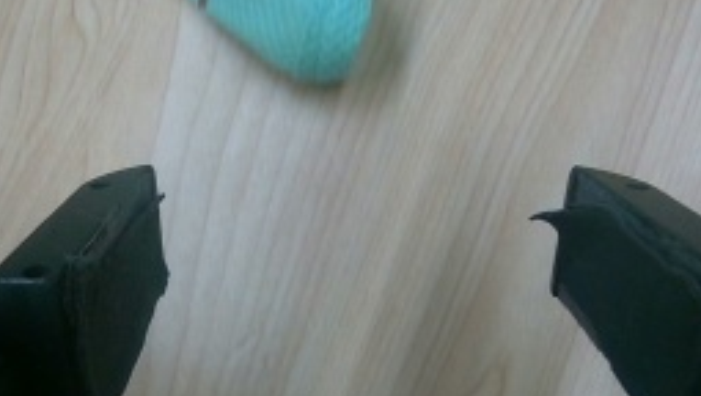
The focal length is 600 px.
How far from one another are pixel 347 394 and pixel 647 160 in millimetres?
100

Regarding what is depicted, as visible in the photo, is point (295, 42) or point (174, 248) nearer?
point (295, 42)

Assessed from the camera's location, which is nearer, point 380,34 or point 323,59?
point 323,59

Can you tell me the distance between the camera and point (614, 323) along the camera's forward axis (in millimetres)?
91

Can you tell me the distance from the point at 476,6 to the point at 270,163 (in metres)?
0.074

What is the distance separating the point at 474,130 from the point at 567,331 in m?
0.058

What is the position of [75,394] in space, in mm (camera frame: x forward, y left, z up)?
(72, 35, -25)

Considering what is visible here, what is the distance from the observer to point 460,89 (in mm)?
170

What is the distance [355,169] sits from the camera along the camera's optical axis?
17.1cm

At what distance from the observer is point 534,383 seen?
0.507 ft

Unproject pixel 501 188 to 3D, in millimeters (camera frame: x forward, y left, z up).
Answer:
(164, -41, 2)

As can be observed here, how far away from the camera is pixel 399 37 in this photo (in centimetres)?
17.5

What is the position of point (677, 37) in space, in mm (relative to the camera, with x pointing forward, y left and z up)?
(163, -86, 42)

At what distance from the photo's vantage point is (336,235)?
0.169 m

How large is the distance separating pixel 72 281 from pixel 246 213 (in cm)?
10.4

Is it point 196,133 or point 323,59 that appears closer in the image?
point 323,59

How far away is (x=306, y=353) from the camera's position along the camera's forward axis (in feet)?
0.542

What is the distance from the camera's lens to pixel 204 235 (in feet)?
0.577

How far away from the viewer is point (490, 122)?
16.7cm

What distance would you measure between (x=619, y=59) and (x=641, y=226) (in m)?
0.095

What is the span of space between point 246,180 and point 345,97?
38 millimetres
